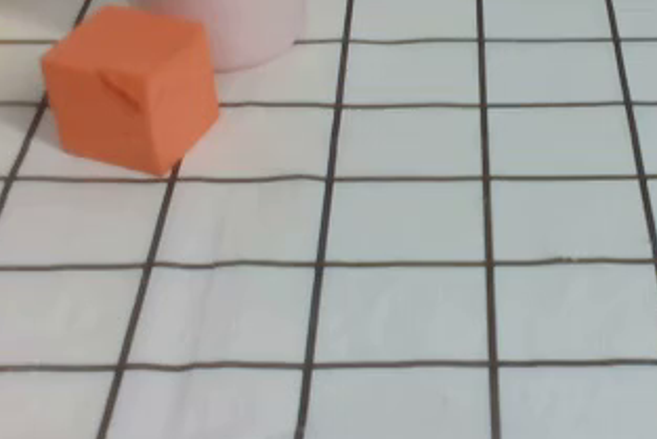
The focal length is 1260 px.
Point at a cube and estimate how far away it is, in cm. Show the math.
Position in the image: (131, 85)
Endpoints: (42, 71), (217, 106)
Apparent size = sqrt((217 - 42)**2 + (106 - 71)**2) = 178 px
Actual size ~ 5.1 cm
Depth = focal length * actual size / apparent size = 1260 * 5.1 / 178 = 36.1 cm
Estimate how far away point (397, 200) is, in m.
0.360
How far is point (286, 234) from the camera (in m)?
0.348
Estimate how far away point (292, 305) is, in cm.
32.6
